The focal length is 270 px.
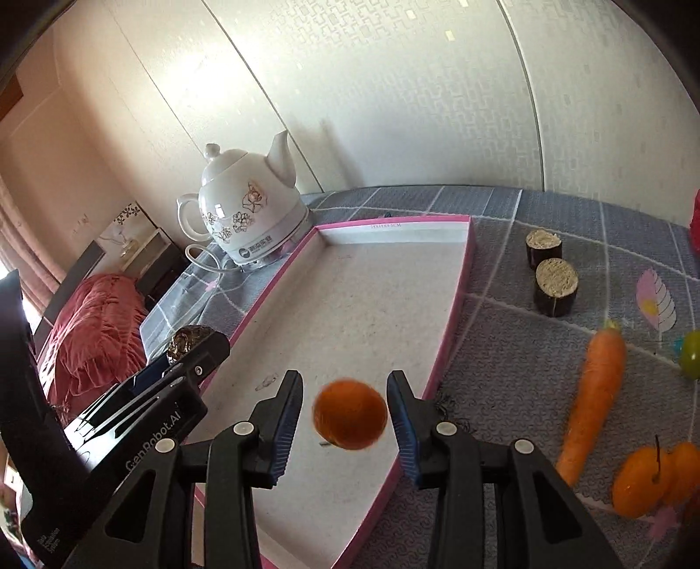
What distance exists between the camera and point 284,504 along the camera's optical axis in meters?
0.14

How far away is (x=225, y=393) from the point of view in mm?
234

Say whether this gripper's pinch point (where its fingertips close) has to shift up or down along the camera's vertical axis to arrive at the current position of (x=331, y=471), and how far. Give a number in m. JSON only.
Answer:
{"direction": "down", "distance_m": 0.071}

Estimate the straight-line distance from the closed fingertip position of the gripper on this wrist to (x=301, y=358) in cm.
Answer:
10.7

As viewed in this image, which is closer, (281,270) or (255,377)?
(255,377)

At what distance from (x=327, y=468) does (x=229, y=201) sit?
325 millimetres

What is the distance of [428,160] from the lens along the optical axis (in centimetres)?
31.1

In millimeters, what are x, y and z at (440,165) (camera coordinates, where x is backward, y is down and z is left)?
(-305, -185, -127)

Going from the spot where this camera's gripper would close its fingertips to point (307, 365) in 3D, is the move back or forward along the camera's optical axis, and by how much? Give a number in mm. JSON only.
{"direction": "forward", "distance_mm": 90}

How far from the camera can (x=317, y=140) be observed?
1.265 ft

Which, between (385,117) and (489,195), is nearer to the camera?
(489,195)

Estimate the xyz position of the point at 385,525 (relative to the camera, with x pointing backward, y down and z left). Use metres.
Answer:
(-0.115, 0.126, -0.023)

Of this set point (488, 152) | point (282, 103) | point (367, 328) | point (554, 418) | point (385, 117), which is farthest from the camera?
point (282, 103)

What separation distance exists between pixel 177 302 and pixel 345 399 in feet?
1.51

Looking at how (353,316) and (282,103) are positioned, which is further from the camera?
(282,103)

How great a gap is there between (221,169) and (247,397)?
0.30 m

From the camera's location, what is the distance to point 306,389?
0.20 metres

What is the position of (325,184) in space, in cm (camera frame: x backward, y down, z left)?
(-46.8, -22.8, 3.6)

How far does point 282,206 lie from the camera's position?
347 mm

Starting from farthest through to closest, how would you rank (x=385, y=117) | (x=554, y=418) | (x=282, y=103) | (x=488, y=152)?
(x=282, y=103) > (x=385, y=117) > (x=488, y=152) > (x=554, y=418)

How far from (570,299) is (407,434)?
14.7cm

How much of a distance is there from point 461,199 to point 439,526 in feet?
1.04

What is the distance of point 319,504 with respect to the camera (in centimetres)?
13.7

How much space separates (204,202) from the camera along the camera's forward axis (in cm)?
33.0

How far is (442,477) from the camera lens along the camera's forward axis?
0.06 meters

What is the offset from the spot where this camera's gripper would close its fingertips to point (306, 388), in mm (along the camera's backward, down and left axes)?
(-75, 29, 31)

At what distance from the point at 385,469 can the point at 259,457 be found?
10.1 centimetres
